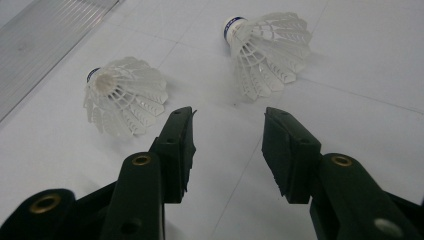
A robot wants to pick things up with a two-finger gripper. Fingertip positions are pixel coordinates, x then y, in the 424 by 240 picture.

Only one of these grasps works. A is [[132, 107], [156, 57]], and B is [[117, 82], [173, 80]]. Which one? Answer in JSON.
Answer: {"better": "A", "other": "finger_hits_object"}

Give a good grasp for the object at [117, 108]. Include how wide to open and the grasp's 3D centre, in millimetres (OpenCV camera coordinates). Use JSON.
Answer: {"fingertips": [[81, 102], [178, 76]], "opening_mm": 89, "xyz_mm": [-71, -26, 186]}

